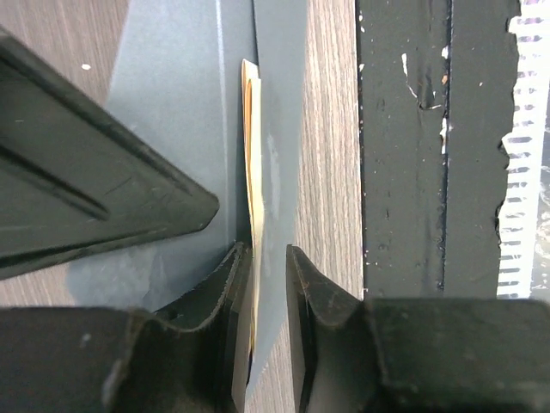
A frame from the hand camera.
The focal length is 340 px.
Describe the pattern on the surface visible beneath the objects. It has a streaky, wood-like grain.
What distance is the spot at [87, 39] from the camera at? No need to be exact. About 9 inches from the camera.
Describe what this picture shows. Dark gripper jaws are positioned around a thin, pale yellowish strip on a grey sheet, with scuffed black material and a white ragged-edged strip to the right.
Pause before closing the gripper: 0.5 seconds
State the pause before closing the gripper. The pause before closing the gripper is 0.5 seconds.
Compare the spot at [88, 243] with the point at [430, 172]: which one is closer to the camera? The spot at [88, 243] is nearer the lens.
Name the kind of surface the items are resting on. a wood-grain tabletop or floor
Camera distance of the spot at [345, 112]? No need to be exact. 9 inches, roughly.
